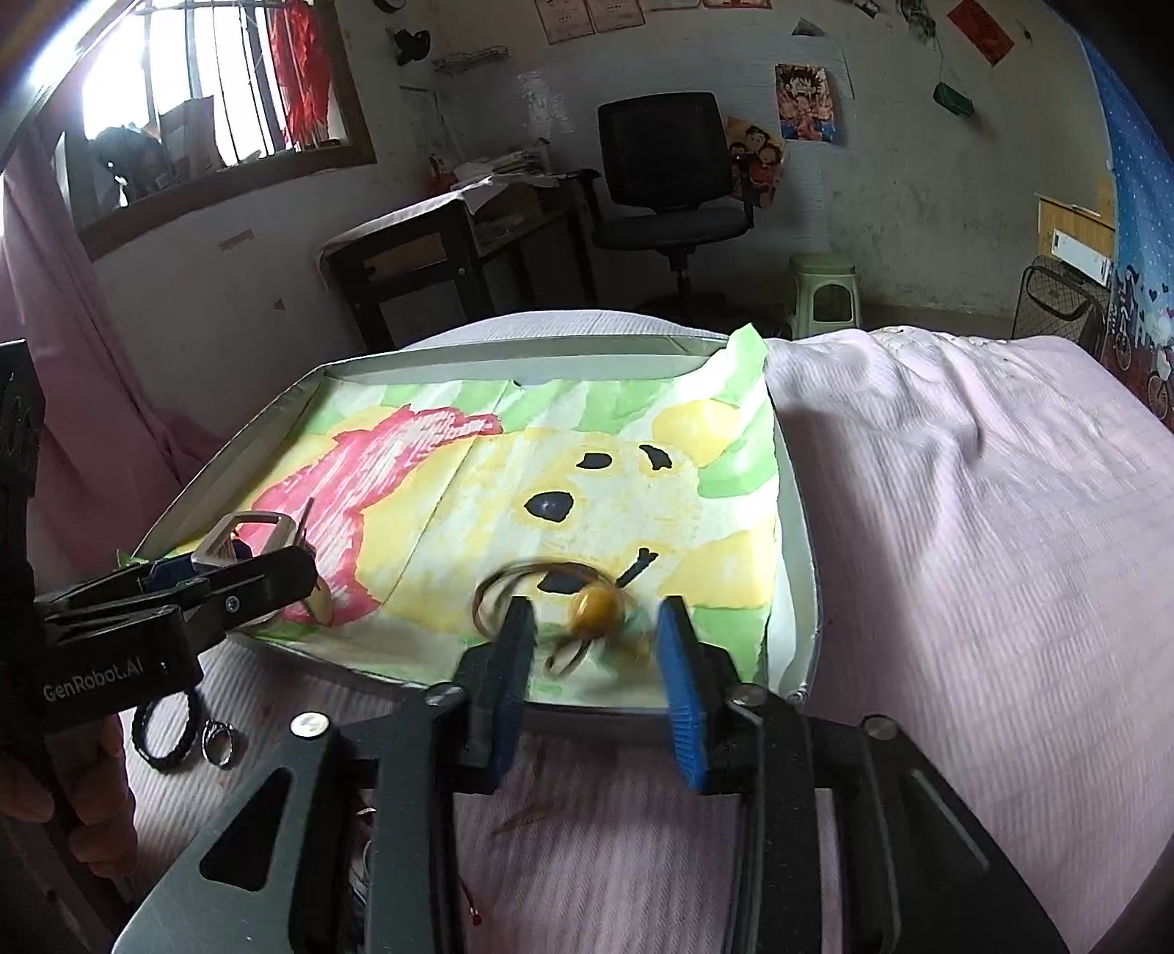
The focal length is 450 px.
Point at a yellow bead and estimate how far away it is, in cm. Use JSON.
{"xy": [596, 607], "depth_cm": 14.0}
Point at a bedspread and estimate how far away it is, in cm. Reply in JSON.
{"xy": [919, 452], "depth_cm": 22.6}
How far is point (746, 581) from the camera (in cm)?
16.5
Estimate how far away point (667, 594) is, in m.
0.168
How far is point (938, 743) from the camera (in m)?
0.106
